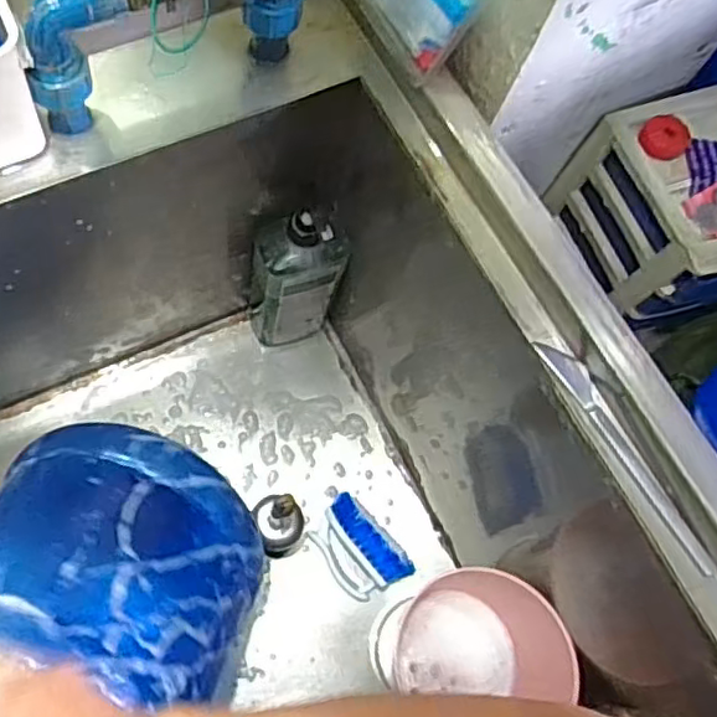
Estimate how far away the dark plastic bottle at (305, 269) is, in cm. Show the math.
Edges: (300, 210), (299, 342)
Actual size across the line of sight ≈ 14.2 cm
Apparent size = √((300 − 299)² + (342 − 210)²) = 132 px
Focal length ≈ 730 px
Depth = focal length × actual size ÷ apparent size = 730 × 14.2 ÷ 132 = 78.5 cm
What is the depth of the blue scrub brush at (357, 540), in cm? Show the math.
Edges: (333, 498), (406, 579)
Actual size across the line of sight ≈ 11.8 cm
Apparent size = √((406 − 333)² + (579 − 498)²) = 109 px
Depth = focal length × actual size ÷ apparent size = 730 × 11.8 ÷ 109 = 79.0 cm
